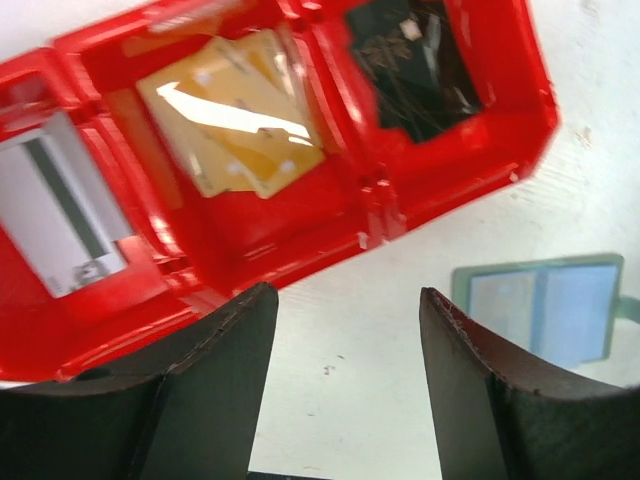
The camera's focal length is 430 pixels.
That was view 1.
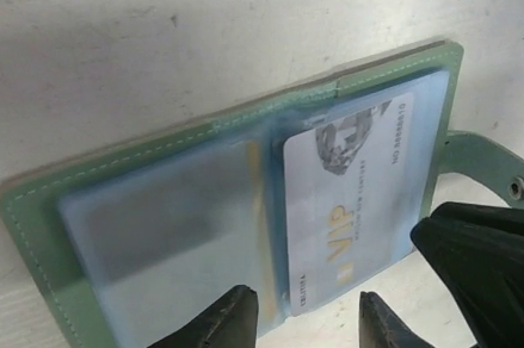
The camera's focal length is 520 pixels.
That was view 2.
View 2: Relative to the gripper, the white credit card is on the right.
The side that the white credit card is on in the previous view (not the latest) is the left.
